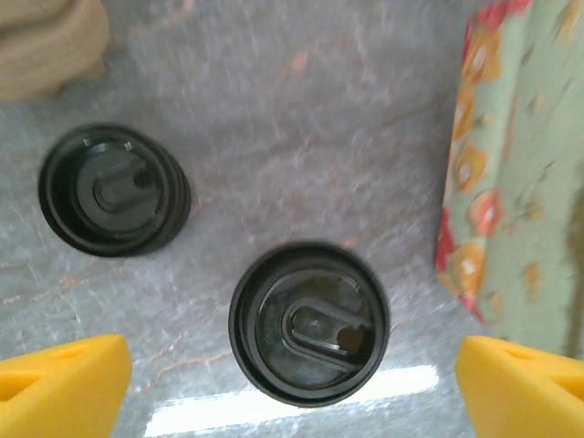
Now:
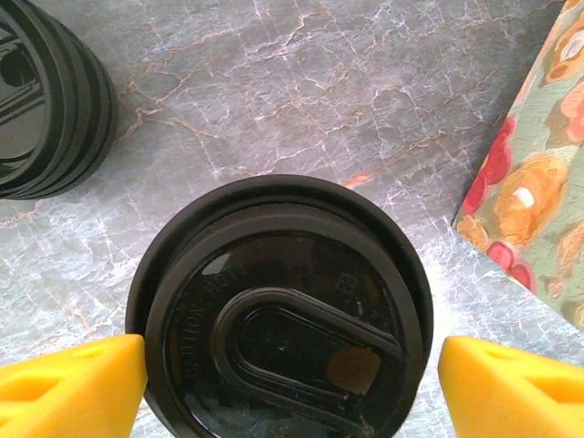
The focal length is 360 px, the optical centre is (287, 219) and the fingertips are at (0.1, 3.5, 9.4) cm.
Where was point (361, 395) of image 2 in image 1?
[355, 353]
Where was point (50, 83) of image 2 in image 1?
[169, 189]
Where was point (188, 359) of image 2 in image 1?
[268, 334]
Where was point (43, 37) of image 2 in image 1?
[168, 164]
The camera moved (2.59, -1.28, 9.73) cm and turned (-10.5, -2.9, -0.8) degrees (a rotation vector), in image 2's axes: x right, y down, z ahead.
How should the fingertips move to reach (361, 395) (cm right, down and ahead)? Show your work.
In image 1: (355, 353)
Lens distortion: small
With the camera's turn undone = (355, 353) rotated by (10.5, 2.9, 0.8) degrees = (369, 284)
Parallax in y = 284 - 395 = -111 px
Pixels from centre = 284 - 219 = 65 px
Depth = (focal length * move down - pixels from centre * move ahead) / parallax = (360 * (-1.28) - 65 * 9.73) / (-111) = (-460.8 - 632.45) / (-111) = -1093.25 / (-111) = 9.8 cm
Right of the camera = (x - centre x) * depth / focal length = (361 - 287) * 9.8 / 360 = 2.0 cm
Down from the camera = (y - centre y) * depth / focal length = (395 - 219) * 9.8 / 360 = 4.8 cm
Offset = (right, down, depth) - fingertips = (2.0, 4.8, 9.8) - (0.1, 3.5, 9.4) = (1.9, 1.3, 0.4) cm
Between the fingers? maybe
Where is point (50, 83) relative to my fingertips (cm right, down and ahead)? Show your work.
In image 1: (169, 189)
Lens distortion: small
With the camera's turn undone = (169, 189) rotated by (10.5, 2.9, 0.8) degrees = (186, 120)
Parallax in x = 186 - 50 = 136 px
Pixels from centre = 186 - 287 = -101 px
Depth = (focal length * move right - pixels from centre * move ahead) / parallax = (360 * 2.59 - (-101) * 9.73) / 136 = (932.4 - (-982.73)) / 136 = 1915.13 / 136 = 14.1 cm
Right of the camera = (x - centre x) * depth / focal length = (50 - 287) * 14.1 / 360 = -9.3 cm
Down from the camera = (y - centre y) * depth / focal length = (83 - 219) * 14.1 / 360 = -5.3 cm
Offset = (right, down, depth) - fingertips = (-9.3, -5.3, 14.1) - (0.1, 3.5, 9.4) = (-9.4, -8.8, 4.7) cm
Between the fingers? no
